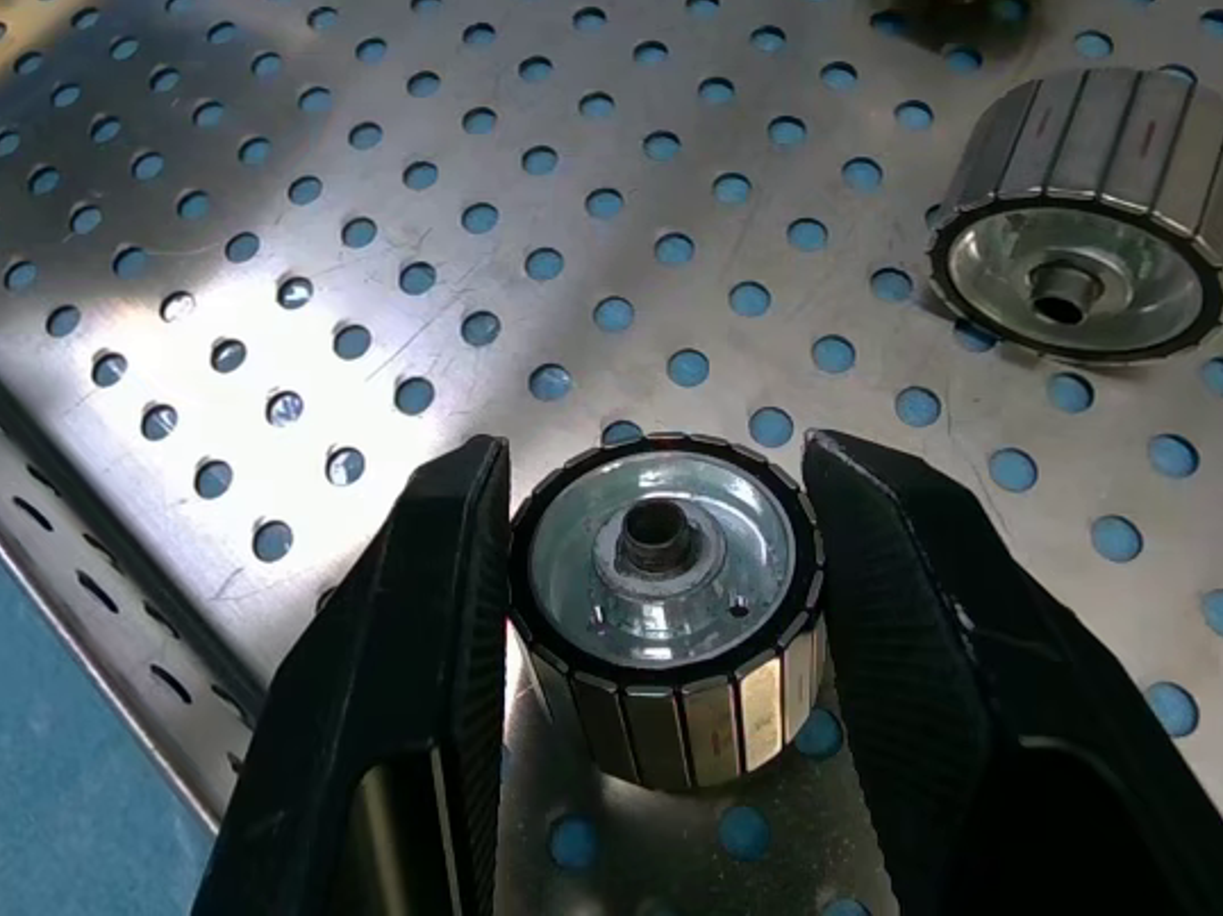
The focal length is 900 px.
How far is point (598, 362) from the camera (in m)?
0.154
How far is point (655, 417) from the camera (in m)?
0.147
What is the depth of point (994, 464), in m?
0.137
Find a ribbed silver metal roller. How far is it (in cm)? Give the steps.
Location: (1096, 223)
Edges: (1054, 353), (1148, 71)
Apparent span = √((1148 − 1054)² + (353 − 71)²) = 297 px
True span ≈ 4.4 cm
Depth = focal length × true span / apparent span = 900 × 4.4 / 297 = 13.3 cm
